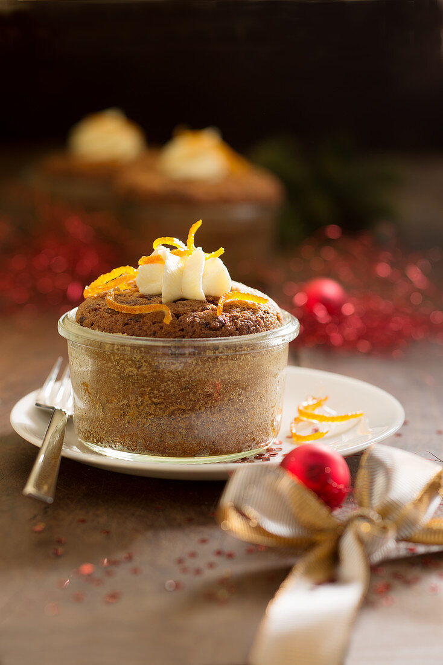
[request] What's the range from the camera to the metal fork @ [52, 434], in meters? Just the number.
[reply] 0.468
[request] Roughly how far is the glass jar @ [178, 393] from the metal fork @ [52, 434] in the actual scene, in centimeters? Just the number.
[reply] 5.8
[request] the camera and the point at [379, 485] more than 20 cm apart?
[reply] yes
